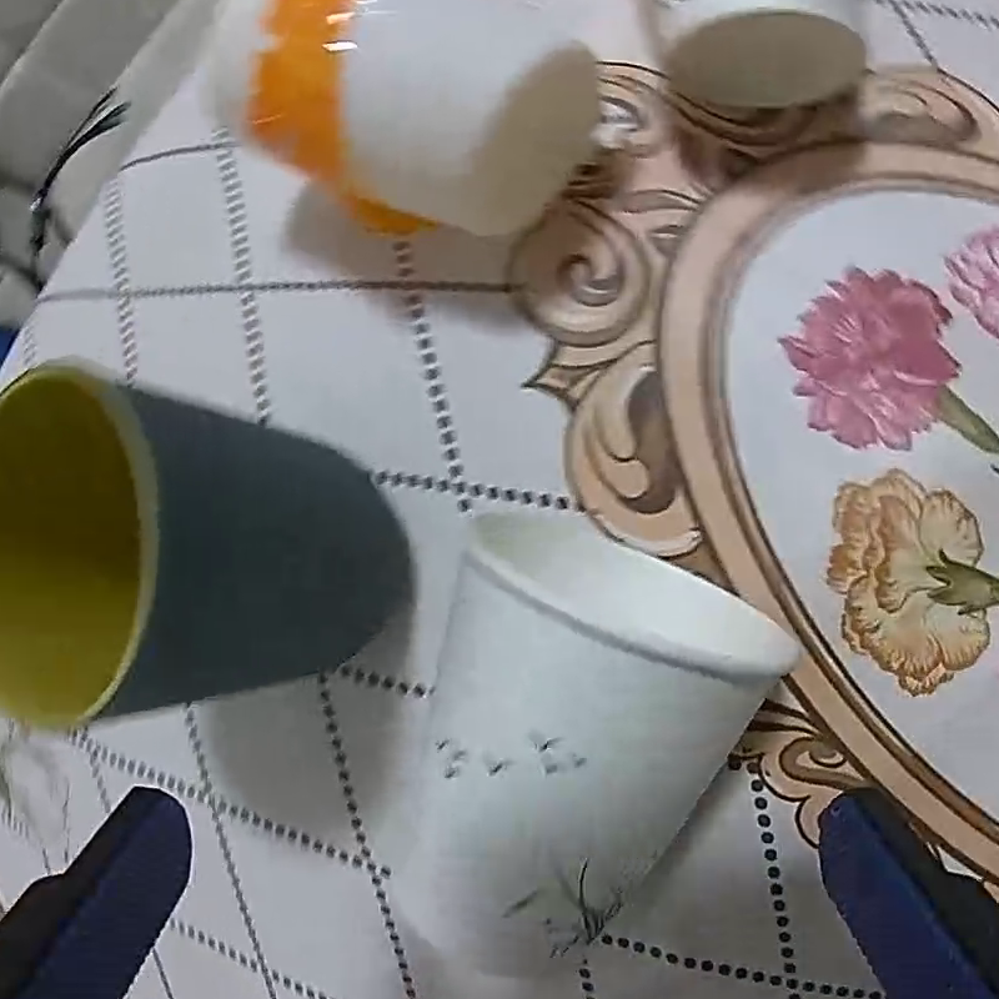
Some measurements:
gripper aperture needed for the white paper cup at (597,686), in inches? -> 2.2 in.
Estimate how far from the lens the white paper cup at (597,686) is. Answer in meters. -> 0.126 m.
